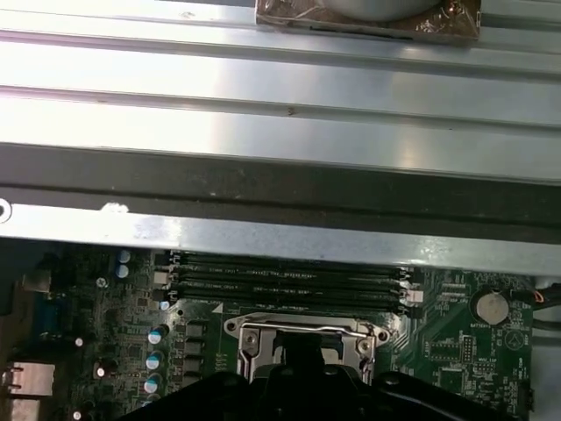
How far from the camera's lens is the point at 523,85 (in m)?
0.26

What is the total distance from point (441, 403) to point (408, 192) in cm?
6.7

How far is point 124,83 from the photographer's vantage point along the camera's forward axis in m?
0.24

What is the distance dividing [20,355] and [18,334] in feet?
0.04

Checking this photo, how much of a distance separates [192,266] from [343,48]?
185mm

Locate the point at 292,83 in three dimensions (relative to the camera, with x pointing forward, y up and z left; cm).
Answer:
(25.0, 9.4, -1.0)

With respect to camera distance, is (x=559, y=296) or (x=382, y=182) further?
(x=559, y=296)

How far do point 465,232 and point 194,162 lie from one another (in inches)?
2.20

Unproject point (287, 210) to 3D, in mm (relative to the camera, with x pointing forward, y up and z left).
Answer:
(69, 1, -2)

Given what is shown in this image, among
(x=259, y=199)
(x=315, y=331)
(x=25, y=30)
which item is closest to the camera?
(x=259, y=199)

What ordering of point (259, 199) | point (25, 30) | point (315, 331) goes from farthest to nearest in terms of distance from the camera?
point (25, 30) > point (315, 331) > point (259, 199)

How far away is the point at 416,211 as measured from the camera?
6.9 cm

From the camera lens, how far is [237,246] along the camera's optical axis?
69mm

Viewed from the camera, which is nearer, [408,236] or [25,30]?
[408,236]

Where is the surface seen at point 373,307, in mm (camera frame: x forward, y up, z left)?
(214, -57, -59)

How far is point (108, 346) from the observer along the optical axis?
212 millimetres

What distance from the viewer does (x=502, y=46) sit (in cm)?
25.8

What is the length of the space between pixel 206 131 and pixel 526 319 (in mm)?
245

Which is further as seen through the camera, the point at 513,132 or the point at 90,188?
the point at 513,132

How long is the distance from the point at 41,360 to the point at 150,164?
0.18 meters

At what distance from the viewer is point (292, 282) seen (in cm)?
21.5

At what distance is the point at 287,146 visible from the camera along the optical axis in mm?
248

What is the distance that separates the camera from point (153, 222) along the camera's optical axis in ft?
0.23
